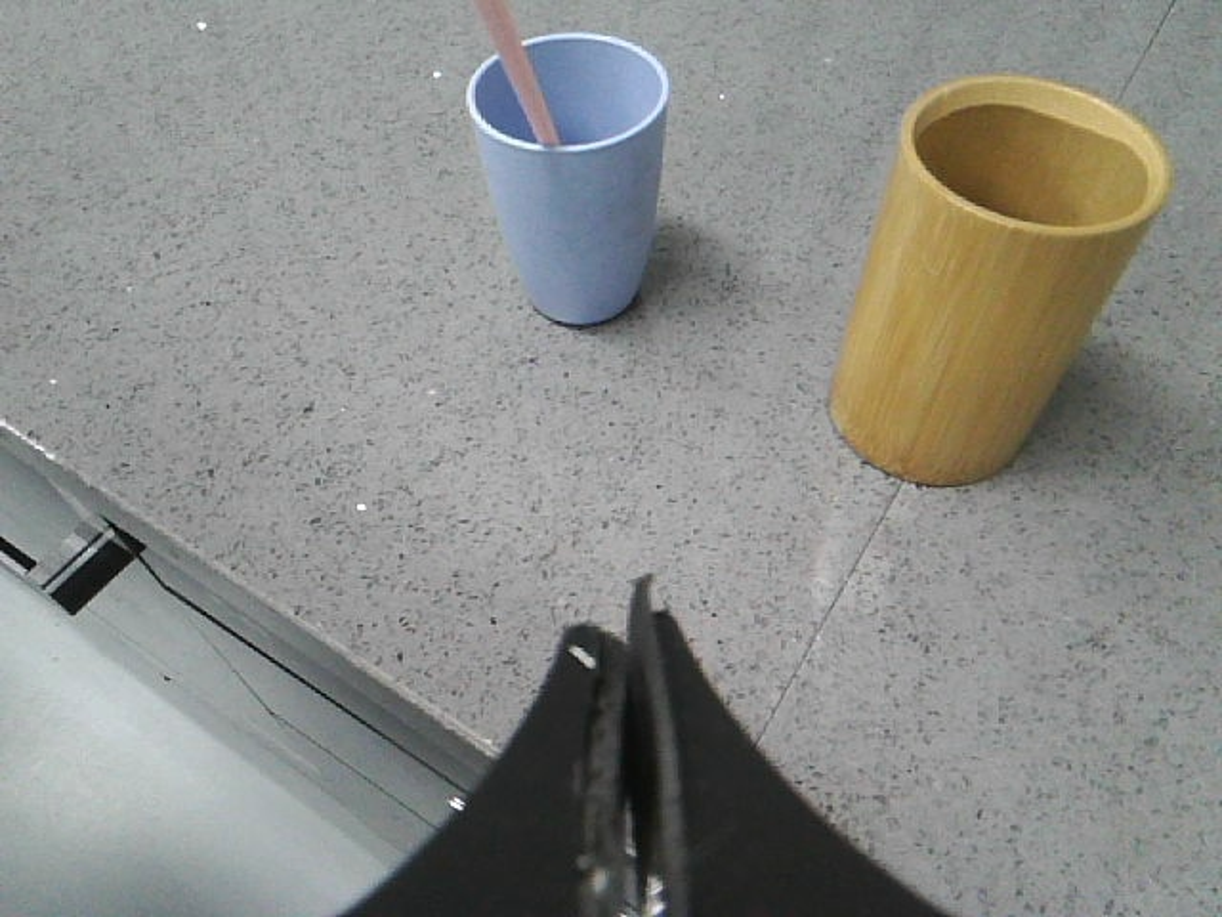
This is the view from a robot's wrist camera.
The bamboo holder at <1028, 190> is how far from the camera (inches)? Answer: Roughly 14 inches from the viewpoint.
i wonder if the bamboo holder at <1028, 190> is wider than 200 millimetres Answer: no
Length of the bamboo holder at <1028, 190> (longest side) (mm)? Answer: That's around 149 millimetres.
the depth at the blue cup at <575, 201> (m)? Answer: Somewhere near 0.36 metres.
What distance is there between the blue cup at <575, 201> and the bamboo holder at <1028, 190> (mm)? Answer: The distance is about 166 millimetres.
